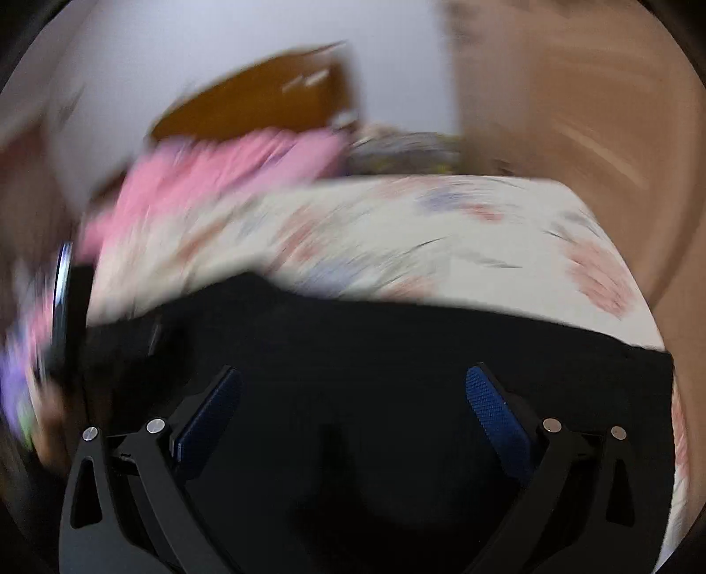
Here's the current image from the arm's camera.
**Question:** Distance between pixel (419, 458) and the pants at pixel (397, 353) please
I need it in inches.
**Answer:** roughly 2.9 inches

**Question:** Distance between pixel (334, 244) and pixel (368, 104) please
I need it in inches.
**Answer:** roughly 60.6 inches

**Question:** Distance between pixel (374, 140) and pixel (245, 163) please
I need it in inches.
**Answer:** roughly 29.6 inches

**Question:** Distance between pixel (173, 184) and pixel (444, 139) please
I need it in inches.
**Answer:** roughly 58.4 inches

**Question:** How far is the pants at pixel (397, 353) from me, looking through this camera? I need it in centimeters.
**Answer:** roughly 18.7 centimeters

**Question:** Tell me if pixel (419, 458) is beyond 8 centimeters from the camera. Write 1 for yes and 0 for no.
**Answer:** 1

